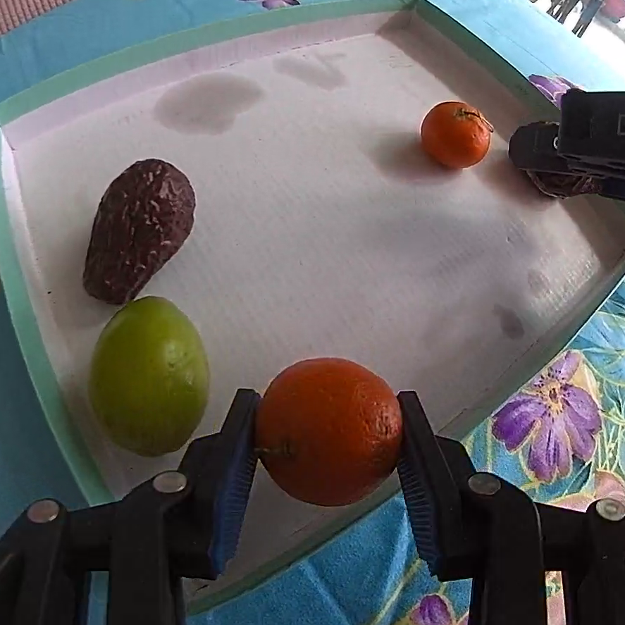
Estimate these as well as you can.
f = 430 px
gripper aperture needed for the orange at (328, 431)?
3.7 centimeters
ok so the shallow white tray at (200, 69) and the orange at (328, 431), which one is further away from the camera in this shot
the shallow white tray
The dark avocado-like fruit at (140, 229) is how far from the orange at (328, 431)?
9.5 centimeters
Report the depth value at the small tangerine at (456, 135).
19.5 centimeters
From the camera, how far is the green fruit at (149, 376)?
11.3 centimeters
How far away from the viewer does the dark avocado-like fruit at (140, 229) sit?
14.1 centimeters
